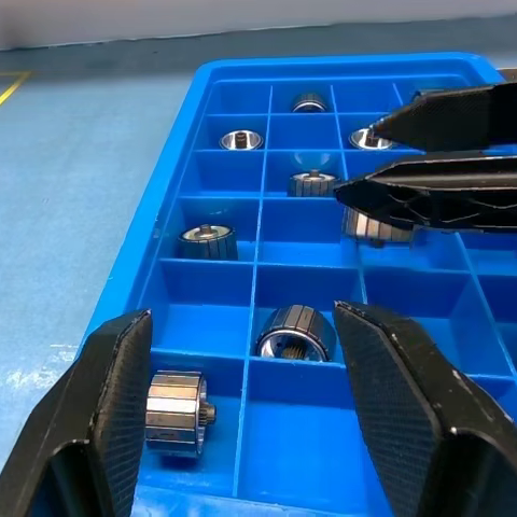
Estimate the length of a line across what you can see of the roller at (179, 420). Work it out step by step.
Actual span ≈ 3.1 cm
Edges: (176, 456), (184, 372)
Span in the image = √((184 − 176)² + (456 − 372)²) = 84 px
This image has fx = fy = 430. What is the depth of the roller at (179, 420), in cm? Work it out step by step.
Depth = focal length × actual span / span in the image = 430 × 3.1 / 84 = 15.9 cm
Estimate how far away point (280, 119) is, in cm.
29.8
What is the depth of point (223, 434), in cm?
17.8
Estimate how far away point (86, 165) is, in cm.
40.2
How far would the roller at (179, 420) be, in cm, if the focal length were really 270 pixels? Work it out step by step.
Depth = focal length × actual span / span in the image = 270 × 3.1 / 84 = 10.0 cm
